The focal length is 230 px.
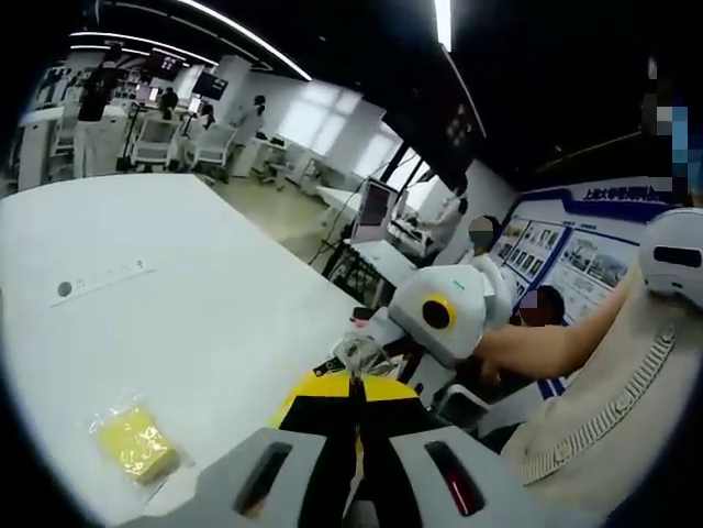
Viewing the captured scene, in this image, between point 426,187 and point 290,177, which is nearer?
point 426,187

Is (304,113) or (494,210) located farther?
(304,113)

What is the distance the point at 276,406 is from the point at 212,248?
17.74 inches

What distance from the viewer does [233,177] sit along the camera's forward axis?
139.93 inches

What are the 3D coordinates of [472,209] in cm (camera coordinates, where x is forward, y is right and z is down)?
(400.1, 225.3, -105.3)

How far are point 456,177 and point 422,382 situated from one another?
101.1cm

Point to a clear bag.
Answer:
(135, 442)

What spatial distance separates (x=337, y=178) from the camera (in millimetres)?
4569

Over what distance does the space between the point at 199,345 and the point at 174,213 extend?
0.49m

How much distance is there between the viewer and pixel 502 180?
12.225 feet

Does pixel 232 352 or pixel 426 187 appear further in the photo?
pixel 426 187

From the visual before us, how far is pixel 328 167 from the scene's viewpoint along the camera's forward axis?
4561mm

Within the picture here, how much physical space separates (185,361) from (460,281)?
0.39 metres

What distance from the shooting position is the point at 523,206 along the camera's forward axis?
317.0 centimetres

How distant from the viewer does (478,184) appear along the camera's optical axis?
3905 mm

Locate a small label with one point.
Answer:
(100,283)

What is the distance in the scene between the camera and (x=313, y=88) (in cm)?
430.4

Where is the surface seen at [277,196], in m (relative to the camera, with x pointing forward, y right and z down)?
(3.876, -1.406, -1.213)

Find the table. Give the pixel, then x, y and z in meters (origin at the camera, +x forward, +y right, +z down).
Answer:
[197, 320], at (0.352, -0.297, 0.105)

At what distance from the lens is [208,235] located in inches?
22.88
